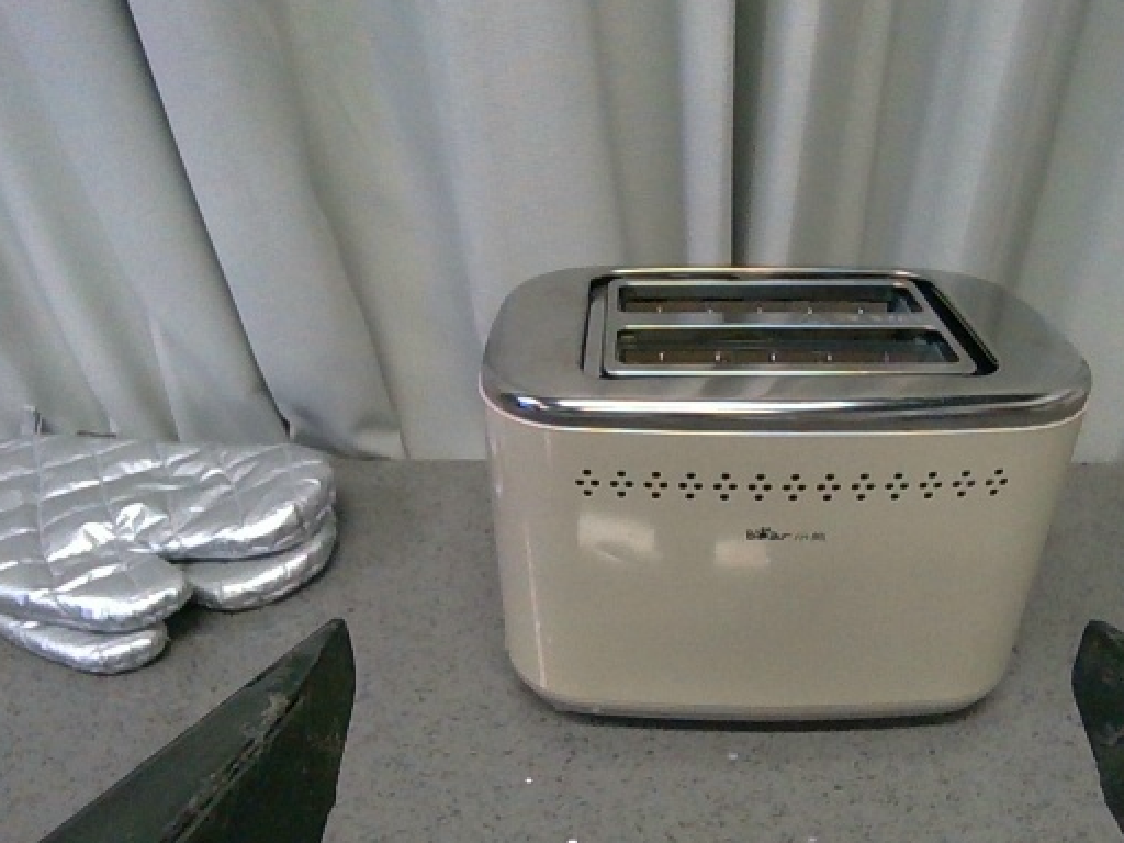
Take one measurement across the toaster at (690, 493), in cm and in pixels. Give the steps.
True size ≈ 23.0 cm
Edges: (492, 493), (1057, 493)
Size in pixels = 1057 − 492 = 565 px
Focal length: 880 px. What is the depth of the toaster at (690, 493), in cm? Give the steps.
Depth = focal length × true size ÷ size in pixels = 880 × 23.0 ÷ 565 = 35.8 cm
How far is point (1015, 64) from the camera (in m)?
0.500
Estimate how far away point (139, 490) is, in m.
0.523
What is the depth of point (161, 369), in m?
0.593
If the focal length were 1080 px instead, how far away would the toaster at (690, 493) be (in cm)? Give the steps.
Depth = focal length × true size ÷ size in pixels = 1080 × 23.0 ÷ 565 = 44.0 cm
